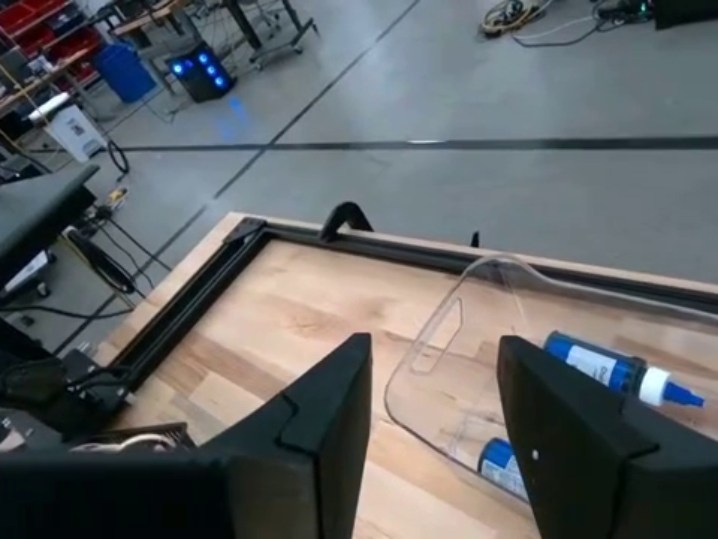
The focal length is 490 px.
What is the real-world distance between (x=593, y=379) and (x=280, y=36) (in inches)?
235.17

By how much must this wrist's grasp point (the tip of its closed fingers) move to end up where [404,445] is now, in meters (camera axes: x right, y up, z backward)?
(0.025, -0.145, -0.343)

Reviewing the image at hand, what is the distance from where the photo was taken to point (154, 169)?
4.382 m

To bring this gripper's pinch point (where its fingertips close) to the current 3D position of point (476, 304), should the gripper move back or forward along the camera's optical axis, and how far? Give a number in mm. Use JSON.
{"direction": "forward", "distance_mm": 420}

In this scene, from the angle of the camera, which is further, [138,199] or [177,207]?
[138,199]

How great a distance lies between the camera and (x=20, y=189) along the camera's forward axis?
3.984 feet

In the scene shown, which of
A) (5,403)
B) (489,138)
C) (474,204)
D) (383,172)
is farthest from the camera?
(383,172)

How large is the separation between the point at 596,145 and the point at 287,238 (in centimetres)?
166.9

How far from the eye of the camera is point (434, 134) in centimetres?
264.7

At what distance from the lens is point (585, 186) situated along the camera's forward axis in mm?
1826

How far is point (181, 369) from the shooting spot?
2.245ft

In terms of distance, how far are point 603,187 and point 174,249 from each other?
7.997 feet

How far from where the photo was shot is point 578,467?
6.7 cm

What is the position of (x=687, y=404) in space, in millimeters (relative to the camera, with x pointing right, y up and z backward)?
(254, -105, -358)

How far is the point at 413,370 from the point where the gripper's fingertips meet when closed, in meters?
0.403

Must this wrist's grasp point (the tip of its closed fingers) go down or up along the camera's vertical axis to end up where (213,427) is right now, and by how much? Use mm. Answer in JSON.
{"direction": "down", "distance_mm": 165}

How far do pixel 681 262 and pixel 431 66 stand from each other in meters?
2.394

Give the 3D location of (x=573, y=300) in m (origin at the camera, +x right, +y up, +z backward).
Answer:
(0.215, -0.031, -0.473)

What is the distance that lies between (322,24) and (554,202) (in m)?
4.312

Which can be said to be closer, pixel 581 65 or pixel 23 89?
pixel 581 65

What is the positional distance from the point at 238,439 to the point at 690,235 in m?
1.750

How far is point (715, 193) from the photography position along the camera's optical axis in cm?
151.7

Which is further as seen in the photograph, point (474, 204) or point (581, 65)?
point (581, 65)

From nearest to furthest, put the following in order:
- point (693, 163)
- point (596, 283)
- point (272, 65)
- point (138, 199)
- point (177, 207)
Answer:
point (596, 283)
point (693, 163)
point (177, 207)
point (138, 199)
point (272, 65)

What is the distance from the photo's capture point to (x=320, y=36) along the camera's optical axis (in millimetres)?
5066

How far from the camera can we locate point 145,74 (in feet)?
18.864

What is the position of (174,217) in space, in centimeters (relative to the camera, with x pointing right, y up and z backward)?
(-126.1, 35.4, -343.2)
